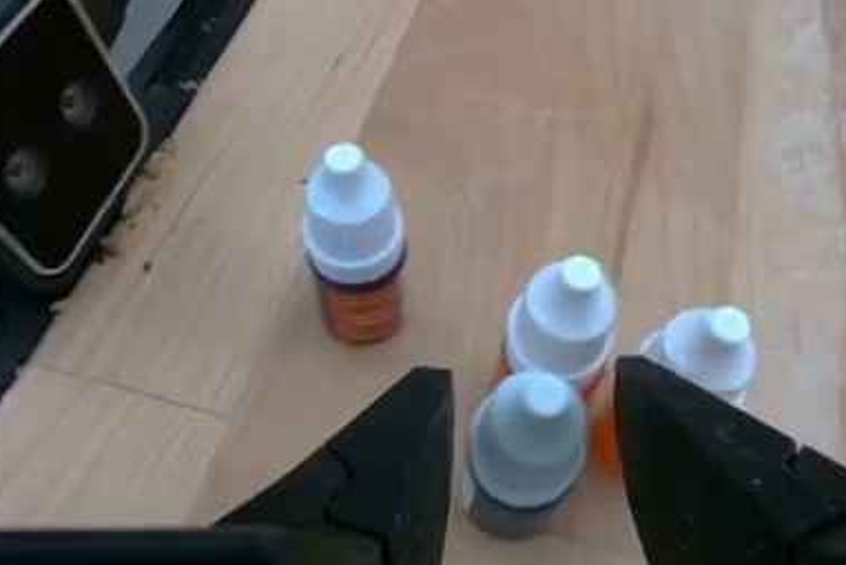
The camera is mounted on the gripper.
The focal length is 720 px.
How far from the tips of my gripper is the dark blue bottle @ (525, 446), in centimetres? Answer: 1.3
